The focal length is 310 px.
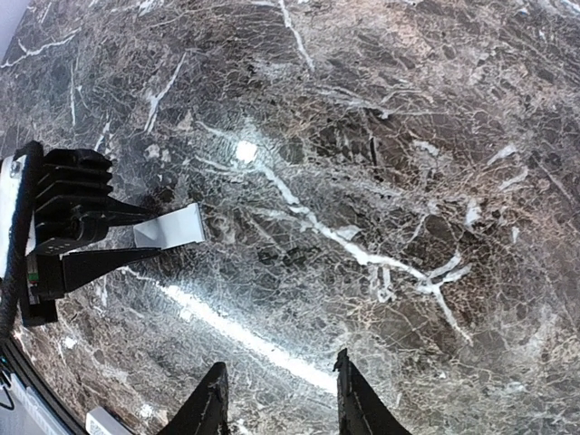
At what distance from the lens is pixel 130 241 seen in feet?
0.746

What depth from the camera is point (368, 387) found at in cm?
7.3

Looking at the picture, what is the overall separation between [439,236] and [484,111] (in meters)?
0.081

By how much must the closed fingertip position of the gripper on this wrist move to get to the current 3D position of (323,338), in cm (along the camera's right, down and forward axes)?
(2.6, 2.2, 8.7)

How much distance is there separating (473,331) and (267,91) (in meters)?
0.200

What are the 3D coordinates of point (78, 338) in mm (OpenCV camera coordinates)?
(-207, 123, 254)

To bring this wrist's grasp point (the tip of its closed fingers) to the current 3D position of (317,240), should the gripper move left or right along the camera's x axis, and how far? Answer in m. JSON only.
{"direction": "right", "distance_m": 0.021}

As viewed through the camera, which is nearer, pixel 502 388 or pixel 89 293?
pixel 502 388

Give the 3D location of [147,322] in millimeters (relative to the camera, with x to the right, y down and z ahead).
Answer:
(-107, 83, 223)

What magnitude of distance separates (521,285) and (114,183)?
0.305 meters

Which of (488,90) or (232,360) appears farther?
(232,360)

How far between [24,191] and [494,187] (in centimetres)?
22.8

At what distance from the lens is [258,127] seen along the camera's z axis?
0.195 m

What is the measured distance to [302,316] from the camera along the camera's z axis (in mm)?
185

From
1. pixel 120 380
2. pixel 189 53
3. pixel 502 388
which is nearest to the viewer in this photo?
pixel 502 388

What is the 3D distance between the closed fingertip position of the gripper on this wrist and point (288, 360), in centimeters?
10.2

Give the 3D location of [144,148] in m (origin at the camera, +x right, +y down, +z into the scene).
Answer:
(-0.108, -0.055, 0.224)

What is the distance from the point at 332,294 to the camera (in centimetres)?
18.0

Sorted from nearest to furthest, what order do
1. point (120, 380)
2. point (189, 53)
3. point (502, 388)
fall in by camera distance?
point (502, 388) → point (189, 53) → point (120, 380)

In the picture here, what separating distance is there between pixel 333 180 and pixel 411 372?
0.419ft

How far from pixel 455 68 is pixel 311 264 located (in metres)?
0.153

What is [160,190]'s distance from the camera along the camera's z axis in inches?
8.59

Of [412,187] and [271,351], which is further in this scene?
[271,351]

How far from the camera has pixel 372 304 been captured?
172 mm

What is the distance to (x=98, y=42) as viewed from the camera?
25.3 cm

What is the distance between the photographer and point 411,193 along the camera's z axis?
0.166 m

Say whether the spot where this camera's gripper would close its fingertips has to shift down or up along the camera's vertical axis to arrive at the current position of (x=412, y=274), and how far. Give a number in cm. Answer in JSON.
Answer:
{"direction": "up", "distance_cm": 2.0}
